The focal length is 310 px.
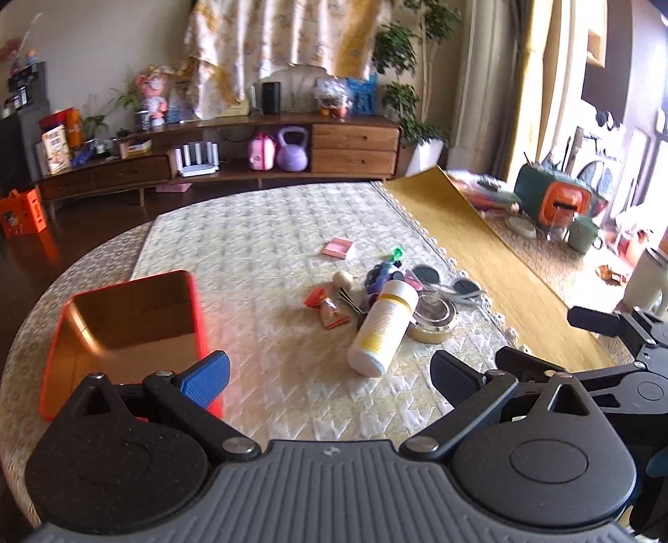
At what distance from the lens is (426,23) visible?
131.9 centimetres

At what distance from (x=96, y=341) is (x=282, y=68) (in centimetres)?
180.7

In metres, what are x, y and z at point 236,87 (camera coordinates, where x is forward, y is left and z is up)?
(1.534, 0.548, 1.118)

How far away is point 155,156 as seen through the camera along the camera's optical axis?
1.528 meters

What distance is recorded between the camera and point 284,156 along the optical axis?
5.543 feet

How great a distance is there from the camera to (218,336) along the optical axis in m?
0.356

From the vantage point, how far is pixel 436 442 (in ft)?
0.198

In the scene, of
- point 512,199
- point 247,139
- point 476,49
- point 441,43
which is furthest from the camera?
point 247,139

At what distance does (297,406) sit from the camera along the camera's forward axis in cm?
28.9

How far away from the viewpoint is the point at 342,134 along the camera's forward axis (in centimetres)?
162.5

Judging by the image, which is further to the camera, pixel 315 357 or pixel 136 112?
pixel 136 112

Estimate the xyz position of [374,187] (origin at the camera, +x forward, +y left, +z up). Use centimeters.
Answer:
(75.2, -11.0, 22.7)

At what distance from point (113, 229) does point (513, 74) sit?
254.7 cm

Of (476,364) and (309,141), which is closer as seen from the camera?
(476,364)

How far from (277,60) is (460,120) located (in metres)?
1.170

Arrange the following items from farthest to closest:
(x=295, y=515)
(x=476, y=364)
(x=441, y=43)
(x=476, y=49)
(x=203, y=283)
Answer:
(x=441, y=43) > (x=476, y=49) > (x=203, y=283) > (x=476, y=364) > (x=295, y=515)

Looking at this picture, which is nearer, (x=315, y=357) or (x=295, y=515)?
(x=295, y=515)

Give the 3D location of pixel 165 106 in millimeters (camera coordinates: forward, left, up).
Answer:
(1593, 1061, 1112)

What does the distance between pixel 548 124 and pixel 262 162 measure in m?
1.704

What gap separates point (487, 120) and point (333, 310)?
5.821 ft

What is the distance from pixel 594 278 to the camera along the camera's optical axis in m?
0.510

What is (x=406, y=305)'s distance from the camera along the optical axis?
33.7cm

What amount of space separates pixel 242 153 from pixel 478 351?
193.3 cm
